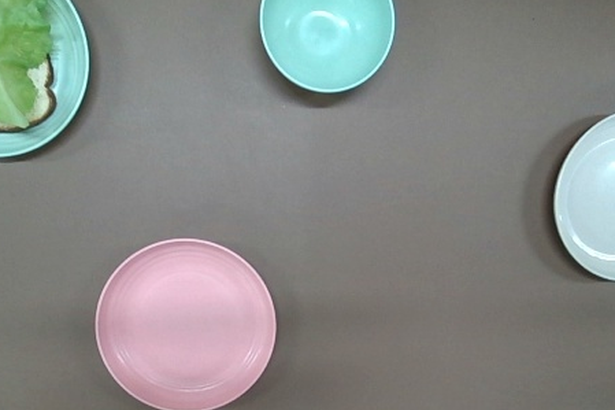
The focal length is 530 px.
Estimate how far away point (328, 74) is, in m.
0.561
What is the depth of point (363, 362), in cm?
63.3
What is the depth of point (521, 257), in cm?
62.7
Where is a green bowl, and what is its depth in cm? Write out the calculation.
Position in the image: (328, 18)
Edge pixels: (259, 22), (395, 22)
Span in pixels = 395 − 259 = 136 px
True span ≈ 13.5 cm
Distance from the camera = focal length × true span ÷ span in pixels = 530 × 13.5 ÷ 136 = 52.6 cm
